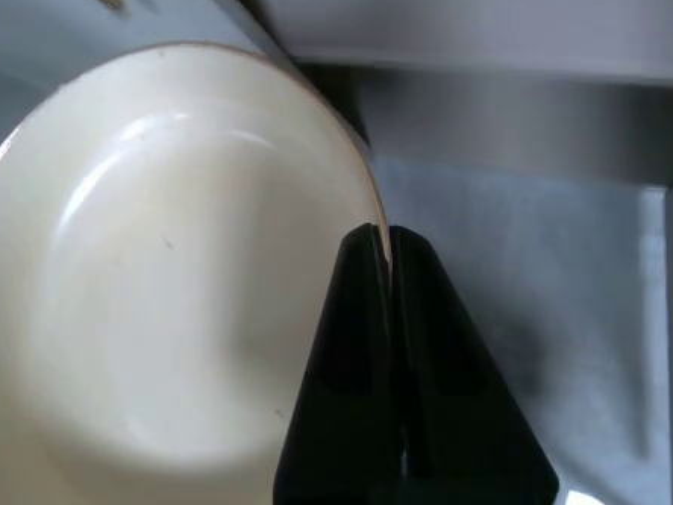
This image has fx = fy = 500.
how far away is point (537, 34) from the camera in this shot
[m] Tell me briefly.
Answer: Looks like 0.361 m.
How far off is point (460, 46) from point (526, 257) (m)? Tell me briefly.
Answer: ~0.486 m
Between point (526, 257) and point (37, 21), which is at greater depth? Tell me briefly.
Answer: Point (526, 257) is further.
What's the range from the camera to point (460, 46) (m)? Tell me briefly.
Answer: Depth: 0.380 m.
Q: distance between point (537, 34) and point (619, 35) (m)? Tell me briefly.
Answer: Approximately 0.055 m.
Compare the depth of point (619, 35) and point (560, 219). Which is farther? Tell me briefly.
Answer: Looks like point (560, 219).
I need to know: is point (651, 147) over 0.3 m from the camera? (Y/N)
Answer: Y
